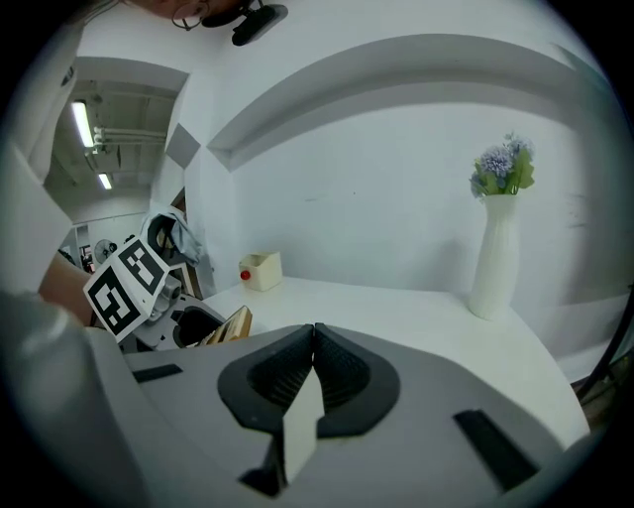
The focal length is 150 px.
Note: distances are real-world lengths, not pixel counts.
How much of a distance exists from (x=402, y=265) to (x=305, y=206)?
0.421 meters

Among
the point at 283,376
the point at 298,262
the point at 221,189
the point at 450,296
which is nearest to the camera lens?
the point at 283,376

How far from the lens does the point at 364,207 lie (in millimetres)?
476

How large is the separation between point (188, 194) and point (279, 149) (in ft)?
2.434

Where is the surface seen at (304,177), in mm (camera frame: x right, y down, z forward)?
(-53, -300, 561)

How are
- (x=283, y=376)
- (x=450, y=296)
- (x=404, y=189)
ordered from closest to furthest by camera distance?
(x=283, y=376)
(x=450, y=296)
(x=404, y=189)

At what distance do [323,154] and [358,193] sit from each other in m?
0.206

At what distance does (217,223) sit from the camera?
0.773 meters

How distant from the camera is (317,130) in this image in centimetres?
48.5

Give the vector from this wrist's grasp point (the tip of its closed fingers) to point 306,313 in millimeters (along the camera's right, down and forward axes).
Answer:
(-19, 89, 225)

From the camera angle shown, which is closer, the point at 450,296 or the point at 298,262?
the point at 450,296

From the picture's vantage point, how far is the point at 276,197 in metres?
0.653

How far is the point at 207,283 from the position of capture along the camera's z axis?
2.745ft

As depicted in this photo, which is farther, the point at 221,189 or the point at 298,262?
the point at 221,189

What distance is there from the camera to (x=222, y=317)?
0.678 feet

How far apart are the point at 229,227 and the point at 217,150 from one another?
494 mm

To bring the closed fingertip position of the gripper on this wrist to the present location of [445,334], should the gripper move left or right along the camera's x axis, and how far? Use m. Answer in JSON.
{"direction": "right", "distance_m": 0.230}

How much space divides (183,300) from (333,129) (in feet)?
2.114

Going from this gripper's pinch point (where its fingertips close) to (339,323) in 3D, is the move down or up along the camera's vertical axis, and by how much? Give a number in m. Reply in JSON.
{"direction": "down", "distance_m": 0.091}

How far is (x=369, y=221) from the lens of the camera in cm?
47.9

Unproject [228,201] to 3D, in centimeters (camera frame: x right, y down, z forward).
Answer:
(-55.2, -30.9, 81.8)

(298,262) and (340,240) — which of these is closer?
(340,240)

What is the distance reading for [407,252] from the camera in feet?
1.424

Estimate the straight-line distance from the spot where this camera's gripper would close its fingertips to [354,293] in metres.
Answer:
0.319

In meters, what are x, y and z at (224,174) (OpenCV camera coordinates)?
(-0.575, -0.478, 0.771)

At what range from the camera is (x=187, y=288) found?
4.038 ft

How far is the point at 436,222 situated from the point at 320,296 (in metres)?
0.405
